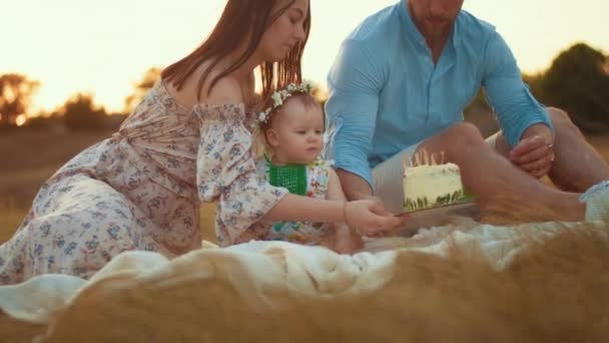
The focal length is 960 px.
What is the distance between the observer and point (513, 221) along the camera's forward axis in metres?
2.43

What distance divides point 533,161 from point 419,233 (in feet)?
1.74

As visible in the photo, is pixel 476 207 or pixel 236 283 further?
pixel 476 207

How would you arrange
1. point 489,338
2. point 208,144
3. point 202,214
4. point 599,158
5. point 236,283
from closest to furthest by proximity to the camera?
point 489,338 → point 236,283 → point 208,144 → point 599,158 → point 202,214

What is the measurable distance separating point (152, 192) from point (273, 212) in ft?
1.40

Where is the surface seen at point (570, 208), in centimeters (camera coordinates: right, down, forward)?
(82, 11, 296)

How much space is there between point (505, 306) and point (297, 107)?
1.35 m

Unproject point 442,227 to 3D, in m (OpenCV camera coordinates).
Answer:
(0.43, 0.17, 2.98)

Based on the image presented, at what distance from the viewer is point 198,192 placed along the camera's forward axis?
277 cm

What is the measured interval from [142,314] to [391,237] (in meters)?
1.31

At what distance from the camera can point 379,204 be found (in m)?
2.77

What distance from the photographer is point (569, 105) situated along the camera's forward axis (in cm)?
766

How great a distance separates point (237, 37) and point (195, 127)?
12.3 inches

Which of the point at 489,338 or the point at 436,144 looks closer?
the point at 489,338

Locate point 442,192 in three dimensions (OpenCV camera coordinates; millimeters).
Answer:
(411, 61, 2871)

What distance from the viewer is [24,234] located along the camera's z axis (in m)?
2.70

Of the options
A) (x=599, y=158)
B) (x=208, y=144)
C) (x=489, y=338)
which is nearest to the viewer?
(x=489, y=338)

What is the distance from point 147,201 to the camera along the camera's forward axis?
2932 mm

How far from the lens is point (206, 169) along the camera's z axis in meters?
2.73

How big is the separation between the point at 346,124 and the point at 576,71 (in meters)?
4.47

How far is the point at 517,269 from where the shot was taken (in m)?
1.97

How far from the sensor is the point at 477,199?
3148mm

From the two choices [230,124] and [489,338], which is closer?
[489,338]
